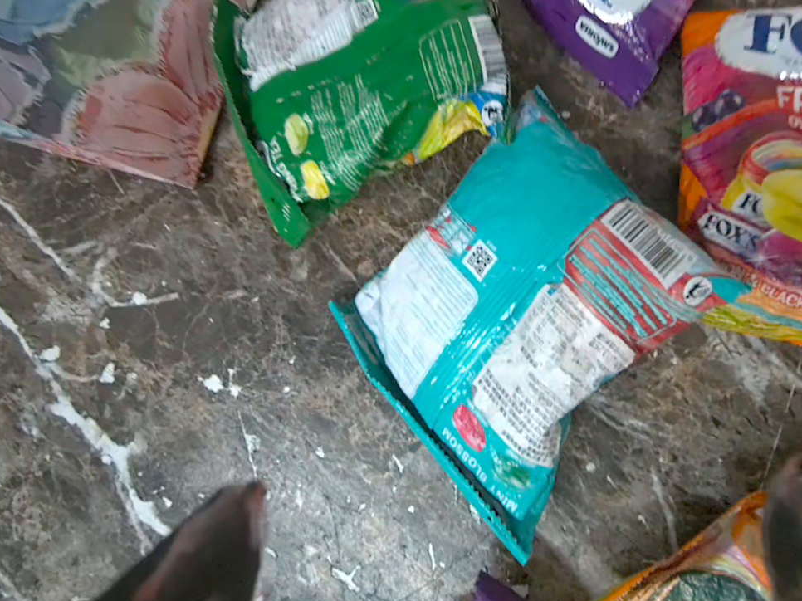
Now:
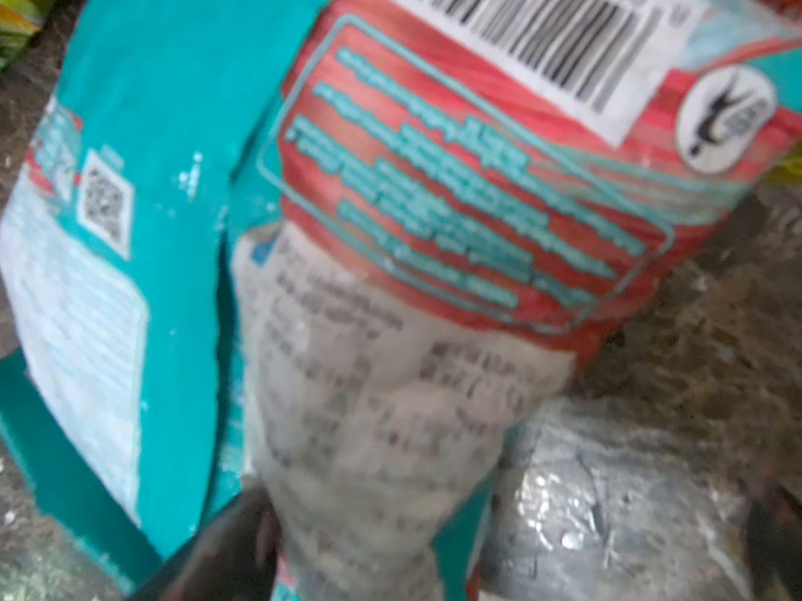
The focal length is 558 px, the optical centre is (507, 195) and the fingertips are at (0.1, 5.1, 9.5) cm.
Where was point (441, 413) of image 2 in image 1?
[592, 359]
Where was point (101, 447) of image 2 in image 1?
[413, 354]
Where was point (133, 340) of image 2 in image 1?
[465, 311]
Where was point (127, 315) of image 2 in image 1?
[467, 301]
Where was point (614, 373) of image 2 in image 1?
[628, 391]
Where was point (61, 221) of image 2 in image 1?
[451, 259]
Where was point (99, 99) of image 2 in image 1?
[487, 223]
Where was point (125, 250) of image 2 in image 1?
[481, 277]
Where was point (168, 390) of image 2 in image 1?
[469, 334]
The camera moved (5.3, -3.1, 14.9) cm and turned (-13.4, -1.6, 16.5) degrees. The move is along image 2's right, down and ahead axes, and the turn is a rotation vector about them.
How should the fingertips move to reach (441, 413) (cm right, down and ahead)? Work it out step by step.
Same point in image 1: (592, 359)
Lens distortion: small, but non-square pixels can throw off triangulation
Depth ≈ 6.8 cm
Right of the camera = (x − centre x) × depth ÷ focal length = (441 − 507) × 6.8 ÷ 558 = -0.8 cm
Down from the camera = (y − centre y) × depth ÷ focal length = (413 − 195) × 6.8 ÷ 558 = 2.7 cm
From the fingertips = (right, down, depth) − fingertips = (-0.8, 2.7, 6.8) − (0.1, 5.1, 9.5) = (-0.9, -2.4, -2.7) cm
Is that point where the fingertips would close? no
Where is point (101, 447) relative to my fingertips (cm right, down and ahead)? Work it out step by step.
Same point in image 1: (413, 354)
Lens distortion: small
Corrected for the turn = (413, 354) rotated by (13.4, 1.6, -16.5) degrees = (461, 238)
Parallax in x = 461 − 101 = 360 px
Pixels from centre = 461 − 507 = -46 px
Depth = (focal length × move right − pixels from centre × move ahead) ÷ parallax = (558 × 5.3 − (-46) × 14.9) ÷ 360 = (2957.4 − (-685.4)) ÷ 360 = 3642.8 ÷ 360 = 10.1 cm
Right of the camera ≈ -7.4 cm
Down from the camera ≈ 4.3 cm
From the fingertips = (right, down, depth) − fingertips = (-7.4, 4.3, 10.1) − (0.1, 5.1, 9.5) = (-7.5, -0.8, 0.6) cm
Is that point where the fingertips would close? no
